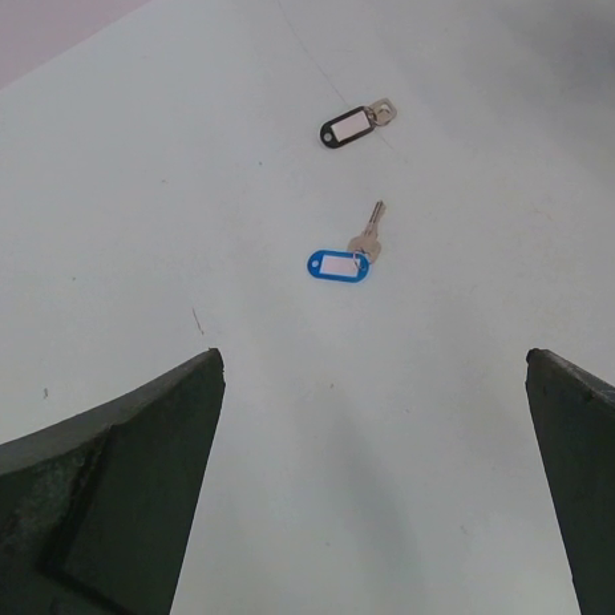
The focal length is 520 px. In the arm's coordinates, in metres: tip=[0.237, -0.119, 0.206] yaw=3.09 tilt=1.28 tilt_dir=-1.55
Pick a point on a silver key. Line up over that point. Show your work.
Silver key: at (364, 243)
Where the gripper would land: (451, 443)
Offset right in the image: about -0.057 m
Offset up in the image: about 0.146 m
Image right, in the arm's axes = (cos(yaw), sin(yaw)) = (cos(3.09), sin(3.09)) = (-0.999, 0.052)
Image up, in the arm's axes = (-sin(yaw), cos(yaw)) = (-0.052, -0.999)
Move = offset right * image right + offset up * image up = -0.057 * (-0.999, 0.052) + 0.146 * (-0.052, -0.999) = (0.049, -0.149) m
New position = tip + move = (0.237, -0.119) + (0.049, -0.149) = (0.286, -0.268) m
Length of the move = sqrt(0.049^2 + (-0.149)^2) = 0.157 m
Lined up before moving (within 0.02 m)? 0.157 >= 0.02, so no
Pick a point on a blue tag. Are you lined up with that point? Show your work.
Blue tag: at (331, 266)
Where the gripper would land: (451, 443)
Offset right in the image: about -0.082 m
Offset up in the image: about 0.130 m
Image right, in the arm's axes = (cos(yaw), sin(yaw)) = (cos(3.09), sin(3.09)) = (-0.999, 0.052)
Image up, in the arm's axes = (-sin(yaw), cos(yaw)) = (-0.052, -0.999)
Move = offset right * image right + offset up * image up = -0.082 * (-0.999, 0.052) + 0.130 * (-0.052, -0.999) = (0.075, -0.134) m
New position = tip + move = (0.237, -0.119) + (0.075, -0.134) = (0.312, -0.253) m
Length of the move = sqrt(0.075^2 + (-0.134)^2) = 0.154 m
Lined up (within 0.02 m)? 0.154 >= 0.02, so no
